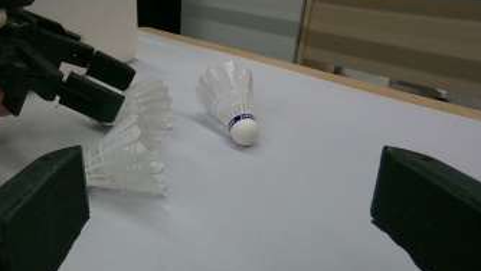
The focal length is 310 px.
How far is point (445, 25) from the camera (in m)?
1.122
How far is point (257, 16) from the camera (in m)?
1.531
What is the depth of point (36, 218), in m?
0.067
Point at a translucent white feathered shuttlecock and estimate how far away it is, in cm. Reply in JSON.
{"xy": [124, 165], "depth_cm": 21.1}
